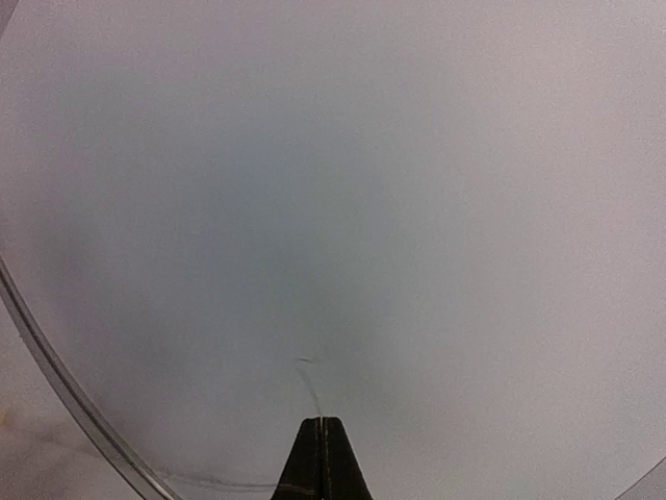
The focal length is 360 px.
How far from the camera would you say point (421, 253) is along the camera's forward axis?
25.5cm

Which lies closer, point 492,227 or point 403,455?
point 492,227

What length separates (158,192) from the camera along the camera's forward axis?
1.044 ft

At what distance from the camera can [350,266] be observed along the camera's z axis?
272mm

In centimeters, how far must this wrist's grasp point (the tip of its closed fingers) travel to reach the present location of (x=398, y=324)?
18.3

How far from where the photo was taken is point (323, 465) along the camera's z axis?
0.227ft

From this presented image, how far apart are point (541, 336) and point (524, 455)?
11.8 cm

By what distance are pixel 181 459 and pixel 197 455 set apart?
0.033 metres

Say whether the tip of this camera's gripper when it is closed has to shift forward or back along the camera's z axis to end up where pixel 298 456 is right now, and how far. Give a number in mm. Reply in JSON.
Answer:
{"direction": "back", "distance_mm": 21}

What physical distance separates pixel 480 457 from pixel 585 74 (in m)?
0.328

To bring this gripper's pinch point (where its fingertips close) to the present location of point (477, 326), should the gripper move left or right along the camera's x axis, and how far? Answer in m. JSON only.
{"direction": "right", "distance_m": 0.115}

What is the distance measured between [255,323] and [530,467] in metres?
0.288

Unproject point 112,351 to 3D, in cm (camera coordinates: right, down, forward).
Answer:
(-26.0, 12.3, 37.2)

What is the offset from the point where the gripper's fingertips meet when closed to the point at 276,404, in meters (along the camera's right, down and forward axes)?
(-0.046, 0.092, 0.218)

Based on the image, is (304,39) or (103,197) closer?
(304,39)

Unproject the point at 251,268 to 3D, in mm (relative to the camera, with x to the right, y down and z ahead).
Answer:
(-63, 15, 298)

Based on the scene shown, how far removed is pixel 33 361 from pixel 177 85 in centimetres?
43.9

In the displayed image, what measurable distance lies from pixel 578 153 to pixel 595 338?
0.470 ft

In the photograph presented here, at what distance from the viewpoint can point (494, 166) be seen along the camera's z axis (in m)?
0.231

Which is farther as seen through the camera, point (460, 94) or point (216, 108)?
point (216, 108)

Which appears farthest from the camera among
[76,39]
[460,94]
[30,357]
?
[30,357]

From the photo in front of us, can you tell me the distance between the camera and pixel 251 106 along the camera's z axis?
0.914 feet

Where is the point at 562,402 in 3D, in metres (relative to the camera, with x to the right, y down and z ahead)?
(0.197, 0.126, 0.234)

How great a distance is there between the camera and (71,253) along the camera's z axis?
37.5cm

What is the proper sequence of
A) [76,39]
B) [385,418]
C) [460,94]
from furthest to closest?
[76,39]
[385,418]
[460,94]

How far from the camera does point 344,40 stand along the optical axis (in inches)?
9.77

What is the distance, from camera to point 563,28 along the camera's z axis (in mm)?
195
